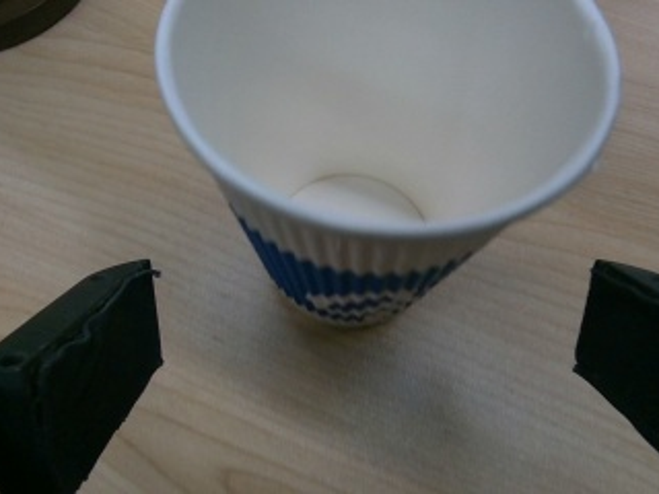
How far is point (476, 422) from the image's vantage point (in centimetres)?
13.7

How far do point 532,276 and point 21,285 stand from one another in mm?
177

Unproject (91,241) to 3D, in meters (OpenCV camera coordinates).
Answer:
(-0.085, -0.002, 0.159)

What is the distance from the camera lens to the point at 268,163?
143 millimetres

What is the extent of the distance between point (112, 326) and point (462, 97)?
0.103 metres

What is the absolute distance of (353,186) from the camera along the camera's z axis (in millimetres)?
171

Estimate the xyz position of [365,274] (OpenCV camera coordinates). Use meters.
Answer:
(0.007, 0.005, 0.088)

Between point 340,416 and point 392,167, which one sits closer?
point 340,416

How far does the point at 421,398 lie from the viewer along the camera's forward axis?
5.51 inches

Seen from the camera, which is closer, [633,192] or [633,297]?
[633,297]

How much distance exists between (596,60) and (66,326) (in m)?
0.104

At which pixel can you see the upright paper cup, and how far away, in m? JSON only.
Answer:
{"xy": [386, 155], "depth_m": 0.155}

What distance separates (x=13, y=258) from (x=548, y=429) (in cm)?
18.7

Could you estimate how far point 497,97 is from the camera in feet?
0.370

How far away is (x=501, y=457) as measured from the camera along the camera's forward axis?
13.3 cm

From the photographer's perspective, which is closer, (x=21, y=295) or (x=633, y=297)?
(x=633, y=297)

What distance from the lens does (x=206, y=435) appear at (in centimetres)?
13.4

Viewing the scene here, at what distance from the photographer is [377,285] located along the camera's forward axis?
0.306 ft
